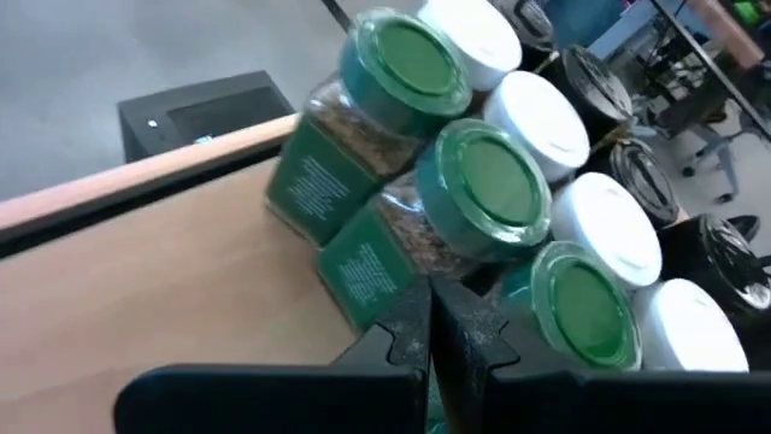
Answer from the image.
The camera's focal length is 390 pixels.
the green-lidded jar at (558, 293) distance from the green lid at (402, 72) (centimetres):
8
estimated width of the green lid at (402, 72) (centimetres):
4
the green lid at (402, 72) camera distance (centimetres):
12
